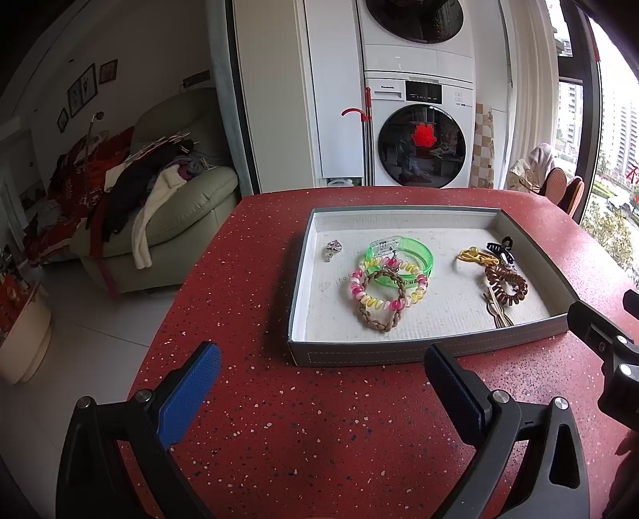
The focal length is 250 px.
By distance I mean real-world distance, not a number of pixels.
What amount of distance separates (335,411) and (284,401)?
0.126ft

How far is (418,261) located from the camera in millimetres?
265

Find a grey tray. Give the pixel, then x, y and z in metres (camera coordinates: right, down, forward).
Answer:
(359, 353), at (0.026, 0.056, 0.165)

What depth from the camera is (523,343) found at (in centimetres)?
16.1

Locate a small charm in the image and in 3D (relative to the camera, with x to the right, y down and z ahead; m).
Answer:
(332, 248), at (0.012, -0.030, 0.288)

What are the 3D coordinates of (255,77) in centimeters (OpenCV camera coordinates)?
(-26.8, -78.6, 73.1)

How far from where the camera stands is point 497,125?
1021 mm

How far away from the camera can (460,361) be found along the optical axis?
0.551ft

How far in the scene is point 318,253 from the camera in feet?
0.968

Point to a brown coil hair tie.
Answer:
[507,285]

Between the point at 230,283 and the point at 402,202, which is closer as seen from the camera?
the point at 230,283

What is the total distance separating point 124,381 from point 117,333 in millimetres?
322

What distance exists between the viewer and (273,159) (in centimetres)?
97.1

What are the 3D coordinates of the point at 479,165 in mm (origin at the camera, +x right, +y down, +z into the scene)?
(919, -628, 1128)

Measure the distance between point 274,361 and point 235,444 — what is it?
7.7 centimetres

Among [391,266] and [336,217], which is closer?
[391,266]

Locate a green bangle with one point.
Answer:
[415, 255]

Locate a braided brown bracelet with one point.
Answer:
[379, 319]

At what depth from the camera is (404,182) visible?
1.230 meters

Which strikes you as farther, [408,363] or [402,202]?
[402,202]

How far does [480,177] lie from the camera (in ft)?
3.828

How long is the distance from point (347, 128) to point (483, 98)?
2.820 feet
